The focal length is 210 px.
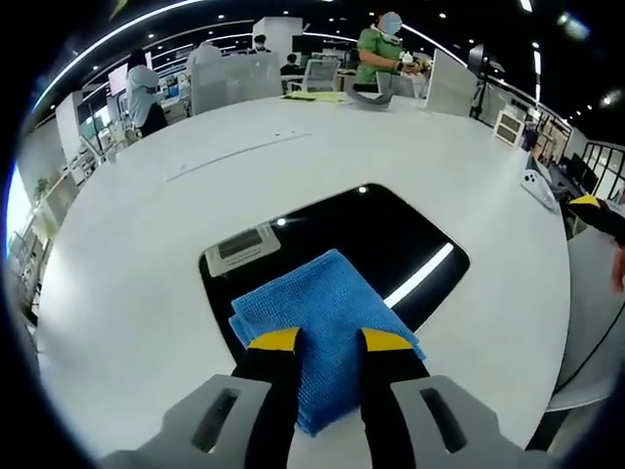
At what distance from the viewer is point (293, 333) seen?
0.330ft

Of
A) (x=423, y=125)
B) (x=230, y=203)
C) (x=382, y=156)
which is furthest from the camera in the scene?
(x=423, y=125)

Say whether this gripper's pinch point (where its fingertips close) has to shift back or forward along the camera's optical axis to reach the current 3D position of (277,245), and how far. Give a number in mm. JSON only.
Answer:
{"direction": "forward", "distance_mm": 56}

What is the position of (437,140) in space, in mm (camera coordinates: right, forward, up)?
(304, 446, 263)

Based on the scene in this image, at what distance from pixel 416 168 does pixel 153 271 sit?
15.51 inches

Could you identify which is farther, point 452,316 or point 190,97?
point 190,97

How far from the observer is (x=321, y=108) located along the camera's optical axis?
0.57 m

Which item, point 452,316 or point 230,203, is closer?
point 452,316

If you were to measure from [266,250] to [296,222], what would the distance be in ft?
0.14

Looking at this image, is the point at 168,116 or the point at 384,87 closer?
the point at 384,87

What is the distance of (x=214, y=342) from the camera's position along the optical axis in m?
0.12

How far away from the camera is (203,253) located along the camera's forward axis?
170 mm

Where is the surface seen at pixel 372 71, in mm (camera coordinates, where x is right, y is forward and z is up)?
(352, 1108, 1212)

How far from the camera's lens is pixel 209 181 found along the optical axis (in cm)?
26.4

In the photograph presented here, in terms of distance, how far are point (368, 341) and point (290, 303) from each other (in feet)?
0.18

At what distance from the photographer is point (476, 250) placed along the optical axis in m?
0.19

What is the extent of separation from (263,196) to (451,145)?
1.662 feet

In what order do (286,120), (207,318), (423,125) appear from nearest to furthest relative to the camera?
(207,318) → (286,120) → (423,125)

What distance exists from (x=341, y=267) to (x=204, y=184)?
241mm

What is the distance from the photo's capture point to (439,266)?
6.74 inches

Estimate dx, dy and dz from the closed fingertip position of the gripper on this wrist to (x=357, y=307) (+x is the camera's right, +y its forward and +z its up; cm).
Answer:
(2.4, 0.4, 0.6)

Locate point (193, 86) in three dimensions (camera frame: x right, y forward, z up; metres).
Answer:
(-0.590, 0.600, 0.690)

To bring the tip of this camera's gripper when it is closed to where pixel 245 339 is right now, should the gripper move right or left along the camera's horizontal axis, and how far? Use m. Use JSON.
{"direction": "left", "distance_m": 0.049}

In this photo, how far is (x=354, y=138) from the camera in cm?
38.2

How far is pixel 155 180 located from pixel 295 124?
1.099 feet

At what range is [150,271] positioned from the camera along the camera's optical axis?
0.517 ft

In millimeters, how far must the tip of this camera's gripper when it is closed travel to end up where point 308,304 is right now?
12
